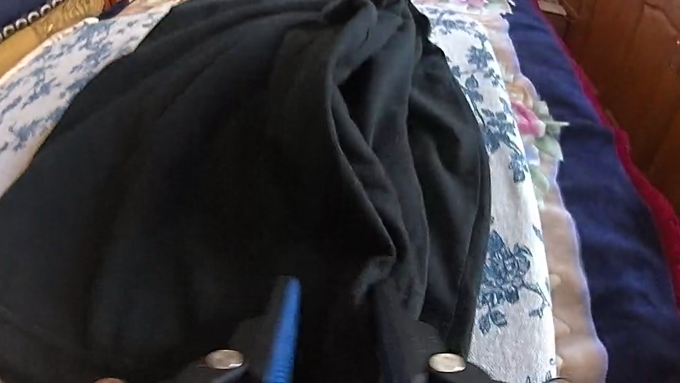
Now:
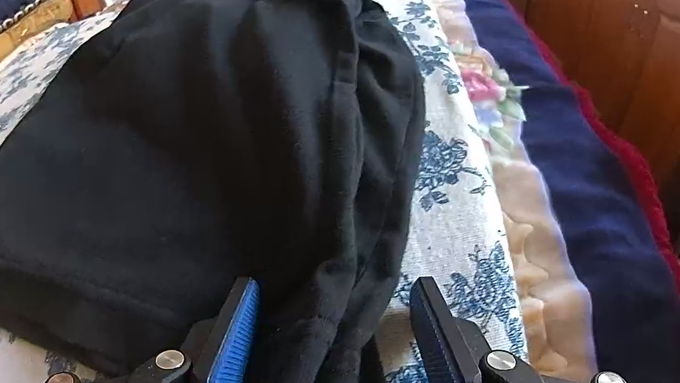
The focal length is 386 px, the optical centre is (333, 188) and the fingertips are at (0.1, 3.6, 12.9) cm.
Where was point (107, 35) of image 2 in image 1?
[140, 55]
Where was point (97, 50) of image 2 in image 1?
[127, 70]
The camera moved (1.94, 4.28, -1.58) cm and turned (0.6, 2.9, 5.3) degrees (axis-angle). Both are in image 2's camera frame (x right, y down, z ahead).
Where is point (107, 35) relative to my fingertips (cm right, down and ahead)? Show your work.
Match in image 1: (140, 55)
Lens distortion: too large to triangulate
Estimated depth: about 22.0 cm
Right of the camera: about -15.8 cm
Down from the camera: about -10.7 cm
From the fingertips = (right, down, depth) - fingertips = (-15.8, -10.7, 22.0) - (0.1, 3.6, 12.9) = (-15.9, -14.3, 9.1) cm
Would closing now pinch that exact spot? no
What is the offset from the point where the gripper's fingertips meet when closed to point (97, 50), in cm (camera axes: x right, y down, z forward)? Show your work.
Match in image 1: (127, 70)
Lens distortion: too large to triangulate
Estimated depth: about 21.2 cm
Right of the camera: about -15.9 cm
Down from the camera: about -9.4 cm
From the fingertips = (right, down, depth) - fingertips = (-15.9, -9.4, 21.2) - (0.1, 3.6, 12.9) = (-16.0, -13.0, 8.3) cm
Would closing now pinch that exact spot? no
